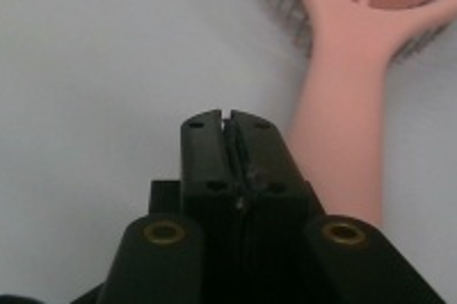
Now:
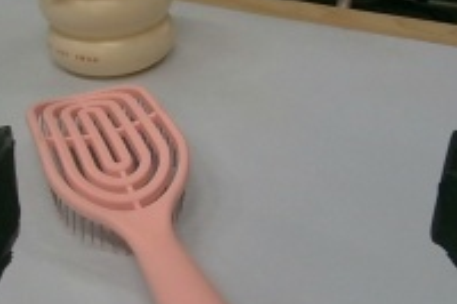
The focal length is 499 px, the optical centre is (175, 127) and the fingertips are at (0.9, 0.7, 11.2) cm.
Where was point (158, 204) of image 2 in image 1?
[395, 18]
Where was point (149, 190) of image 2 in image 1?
out of view
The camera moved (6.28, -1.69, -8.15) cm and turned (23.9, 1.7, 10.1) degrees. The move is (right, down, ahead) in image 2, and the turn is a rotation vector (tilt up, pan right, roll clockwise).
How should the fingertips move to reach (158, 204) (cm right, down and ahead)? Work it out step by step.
Match in image 1: (395, 18)
Lens distortion: small
Corrected for the turn = (395, 18) rotated by (-23.9, -1.7, -10.1) degrees = (370, 193)
Parallax in x = 370 - 158 = 212 px
Pixels from centre = 370 - 175 = 195 px
Depth = (focal length * move right - pixels from centre * move ahead) / parallax = (499 * 6.28 - 195 * (-8.15)) / 212 = (3133.72 - (-1589.25)) / 212 = 4722.97 / 212 = 22.3 cm
Right of the camera = (x - centre x) * depth / focal length = (158 - 175) * 22.3 / 499 = -0.8 cm
Down from the camera = (y - centre y) * depth / focal length = (204 - 127) * 22.3 / 499 = 3.4 cm
From the fingertips = (right, down, depth) - fingertips = (-0.8, 3.4, 22.3) - (0.9, 0.7, 11.2) = (-1.7, 2.7, 11.1) cm
If I closed now, would that point be between the fingertips? no
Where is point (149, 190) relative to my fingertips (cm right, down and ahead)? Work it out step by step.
Match in image 1: out of view, so can't triangulate
Depth: about 23.3 cm
Right of the camera = (x - centre x) * depth / focal length = (149 - 175) * 23.3 / 499 = -1.2 cm
Down from the camera = (y - centre y) * depth / focal length = (190 - 127) * 23.3 / 499 = 2.9 cm
From the fingertips = (right, down, depth) - fingertips = (-1.2, 2.9, 23.3) - (0.9, 0.7, 11.2) = (-2.1, 2.2, 12.1) cm
If I closed now, would that point be between the fingertips? no
